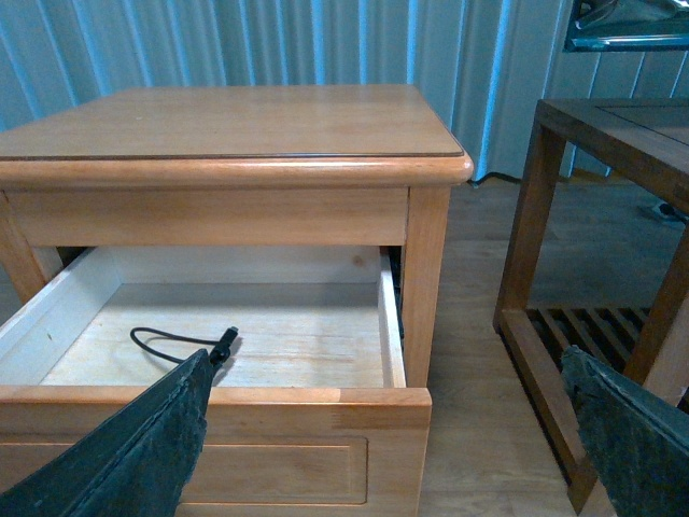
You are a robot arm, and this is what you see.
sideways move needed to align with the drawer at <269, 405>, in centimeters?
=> left by 5.4
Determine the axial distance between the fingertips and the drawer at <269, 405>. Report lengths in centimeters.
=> 10.4
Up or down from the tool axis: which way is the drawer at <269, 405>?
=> down
